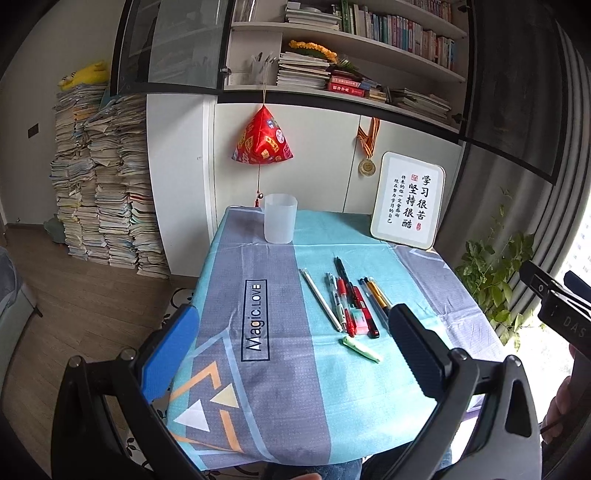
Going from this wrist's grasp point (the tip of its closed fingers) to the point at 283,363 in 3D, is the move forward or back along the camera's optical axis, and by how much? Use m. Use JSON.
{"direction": "forward", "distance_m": 0.142}

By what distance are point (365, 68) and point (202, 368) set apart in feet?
4.062

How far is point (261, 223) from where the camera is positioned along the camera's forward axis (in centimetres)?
57.9

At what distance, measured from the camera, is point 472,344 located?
0.969 feet

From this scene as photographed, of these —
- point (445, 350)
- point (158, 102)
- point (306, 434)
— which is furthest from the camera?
point (158, 102)

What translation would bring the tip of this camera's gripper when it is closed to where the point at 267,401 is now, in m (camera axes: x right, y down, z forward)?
(-0.035, 0.160, 0.093)

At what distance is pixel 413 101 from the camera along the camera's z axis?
2.535 feet

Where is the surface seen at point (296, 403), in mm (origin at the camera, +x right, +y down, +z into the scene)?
(0, 199, 225)

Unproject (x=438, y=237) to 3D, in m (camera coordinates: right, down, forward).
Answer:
(0.766, -0.017, 1.052)

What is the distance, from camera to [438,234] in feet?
3.426

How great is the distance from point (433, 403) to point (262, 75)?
96.7 centimetres

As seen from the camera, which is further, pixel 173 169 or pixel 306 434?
pixel 173 169

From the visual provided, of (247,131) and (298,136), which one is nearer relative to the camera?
(247,131)

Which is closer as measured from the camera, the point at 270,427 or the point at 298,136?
the point at 270,427

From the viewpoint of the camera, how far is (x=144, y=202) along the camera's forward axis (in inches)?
33.88

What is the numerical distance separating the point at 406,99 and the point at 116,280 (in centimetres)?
171.9

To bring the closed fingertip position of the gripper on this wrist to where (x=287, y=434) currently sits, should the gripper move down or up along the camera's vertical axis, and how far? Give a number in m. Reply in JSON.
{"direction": "down", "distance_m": 0.186}

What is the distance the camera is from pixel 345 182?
84.6 cm

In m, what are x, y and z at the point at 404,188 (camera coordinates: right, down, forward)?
(0.288, -0.140, 0.546)

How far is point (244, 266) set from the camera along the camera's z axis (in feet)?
1.417

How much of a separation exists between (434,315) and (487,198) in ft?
2.397

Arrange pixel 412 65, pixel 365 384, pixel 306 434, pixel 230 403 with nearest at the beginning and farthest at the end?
pixel 306 434 → pixel 230 403 → pixel 365 384 → pixel 412 65

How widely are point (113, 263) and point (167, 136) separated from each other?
2.984 ft

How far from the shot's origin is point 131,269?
104.3cm

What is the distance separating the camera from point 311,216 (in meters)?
0.642

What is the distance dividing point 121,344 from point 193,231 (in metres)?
0.609

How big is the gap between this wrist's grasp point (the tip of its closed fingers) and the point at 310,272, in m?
0.310
